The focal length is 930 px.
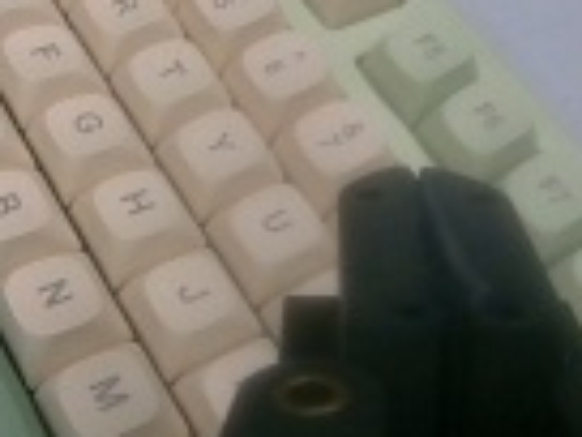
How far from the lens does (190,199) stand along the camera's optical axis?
0.17 metres

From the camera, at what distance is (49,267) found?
5.85 inches

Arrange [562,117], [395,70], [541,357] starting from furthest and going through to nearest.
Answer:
[562,117]
[395,70]
[541,357]

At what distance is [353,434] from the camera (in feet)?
0.23

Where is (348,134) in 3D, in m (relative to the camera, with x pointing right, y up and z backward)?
(0.011, 0.015, -0.168)

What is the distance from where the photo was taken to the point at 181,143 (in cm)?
16.6

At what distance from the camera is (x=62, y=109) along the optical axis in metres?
0.17

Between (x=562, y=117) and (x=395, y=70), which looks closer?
(x=395, y=70)

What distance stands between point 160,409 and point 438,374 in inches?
2.65

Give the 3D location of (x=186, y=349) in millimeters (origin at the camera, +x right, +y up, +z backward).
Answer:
(-16, -20, -145)

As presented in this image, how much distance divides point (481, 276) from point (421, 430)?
0.01 metres

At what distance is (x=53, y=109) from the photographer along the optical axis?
0.17 m

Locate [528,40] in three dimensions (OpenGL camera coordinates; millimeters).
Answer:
(63, 47, -244)

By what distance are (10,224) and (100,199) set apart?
0.01 meters

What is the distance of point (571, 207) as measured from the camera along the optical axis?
6.34 inches

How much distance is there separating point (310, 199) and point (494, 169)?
0.112 feet

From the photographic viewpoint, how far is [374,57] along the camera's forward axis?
0.18 meters

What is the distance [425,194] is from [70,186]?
3.06 inches

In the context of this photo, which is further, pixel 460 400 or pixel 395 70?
pixel 395 70

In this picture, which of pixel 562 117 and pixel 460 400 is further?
pixel 562 117

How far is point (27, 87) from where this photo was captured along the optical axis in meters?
0.17

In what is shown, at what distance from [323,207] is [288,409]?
0.300 ft

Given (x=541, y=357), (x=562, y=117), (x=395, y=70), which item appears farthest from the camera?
(x=562, y=117)
